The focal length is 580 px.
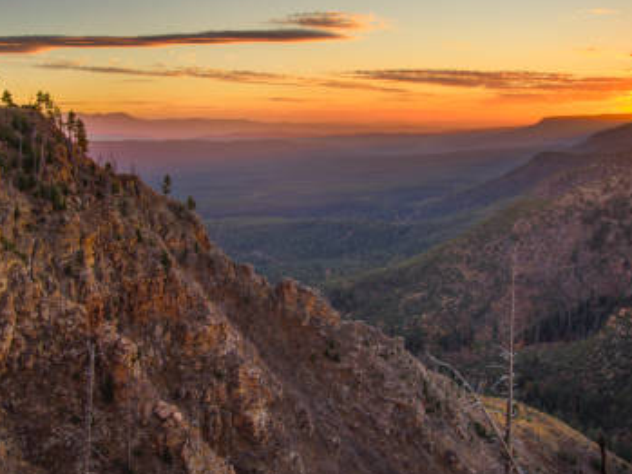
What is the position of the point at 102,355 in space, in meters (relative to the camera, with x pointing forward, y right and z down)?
(31.17, -11.83, 6.56)

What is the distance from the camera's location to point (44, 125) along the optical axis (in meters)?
43.0

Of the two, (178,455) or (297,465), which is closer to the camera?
(178,455)

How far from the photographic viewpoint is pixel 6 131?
131ft

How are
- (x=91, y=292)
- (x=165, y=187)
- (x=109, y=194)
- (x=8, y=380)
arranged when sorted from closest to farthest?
(x=8, y=380)
(x=91, y=292)
(x=109, y=194)
(x=165, y=187)

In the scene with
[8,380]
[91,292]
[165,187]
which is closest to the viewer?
[8,380]

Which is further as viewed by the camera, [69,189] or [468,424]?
[468,424]

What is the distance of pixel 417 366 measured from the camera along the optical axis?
2403 inches

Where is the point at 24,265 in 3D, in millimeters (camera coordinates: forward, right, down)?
(31194, -16437, 1603)

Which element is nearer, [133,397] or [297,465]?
[133,397]

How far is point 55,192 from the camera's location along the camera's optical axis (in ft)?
118

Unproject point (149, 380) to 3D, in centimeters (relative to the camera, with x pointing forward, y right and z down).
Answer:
(3329, -978, 841)

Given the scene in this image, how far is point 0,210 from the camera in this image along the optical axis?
106 ft

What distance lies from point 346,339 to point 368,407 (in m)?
7.27

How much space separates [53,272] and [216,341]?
11.5 metres

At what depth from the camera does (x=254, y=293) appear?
49343 mm

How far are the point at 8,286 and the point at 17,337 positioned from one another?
9.23ft

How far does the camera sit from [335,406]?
4644cm

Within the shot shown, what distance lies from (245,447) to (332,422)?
1005 cm

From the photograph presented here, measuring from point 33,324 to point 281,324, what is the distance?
2354cm

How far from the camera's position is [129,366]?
31254 millimetres

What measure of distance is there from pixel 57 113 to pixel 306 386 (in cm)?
3123

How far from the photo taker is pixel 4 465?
24.4 metres
